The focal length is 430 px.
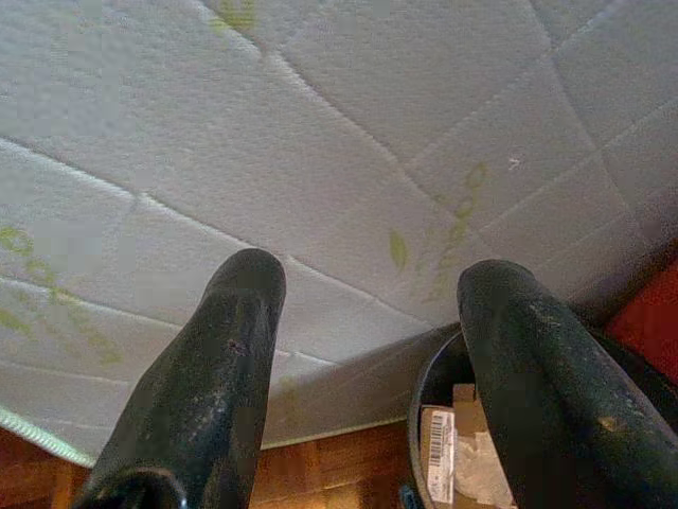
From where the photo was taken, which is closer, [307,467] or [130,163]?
[130,163]

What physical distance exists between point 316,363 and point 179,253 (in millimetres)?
220

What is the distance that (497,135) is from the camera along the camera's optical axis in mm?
238

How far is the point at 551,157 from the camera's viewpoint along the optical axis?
0.26 meters

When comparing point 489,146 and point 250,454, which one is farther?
point 489,146

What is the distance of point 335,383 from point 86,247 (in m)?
0.32

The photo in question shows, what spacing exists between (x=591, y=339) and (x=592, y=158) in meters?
0.25

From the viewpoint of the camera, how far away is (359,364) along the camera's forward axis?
18.09 inches

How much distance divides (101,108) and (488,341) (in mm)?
172

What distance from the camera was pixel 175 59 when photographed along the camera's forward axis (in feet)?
0.55

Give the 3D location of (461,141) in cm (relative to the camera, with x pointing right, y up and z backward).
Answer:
(6.6, 6.2, -23.6)

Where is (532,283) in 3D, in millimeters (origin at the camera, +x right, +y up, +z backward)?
(38, -6, -84)

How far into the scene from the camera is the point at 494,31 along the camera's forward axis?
18.8 centimetres

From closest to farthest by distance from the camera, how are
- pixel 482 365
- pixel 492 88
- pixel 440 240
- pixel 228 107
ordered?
pixel 482 365 → pixel 228 107 → pixel 492 88 → pixel 440 240

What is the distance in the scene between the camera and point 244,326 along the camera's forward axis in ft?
0.23

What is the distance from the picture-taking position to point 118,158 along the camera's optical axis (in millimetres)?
194

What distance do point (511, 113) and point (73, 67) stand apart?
0.661 ft

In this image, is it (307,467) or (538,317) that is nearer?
(538,317)

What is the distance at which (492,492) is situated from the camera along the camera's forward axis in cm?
45.4

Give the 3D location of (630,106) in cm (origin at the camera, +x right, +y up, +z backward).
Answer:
(16.6, 8.5, -24.5)

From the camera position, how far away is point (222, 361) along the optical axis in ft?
0.21

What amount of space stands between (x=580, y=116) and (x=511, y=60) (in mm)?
69

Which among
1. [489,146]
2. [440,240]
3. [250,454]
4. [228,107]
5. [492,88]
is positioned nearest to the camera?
[250,454]
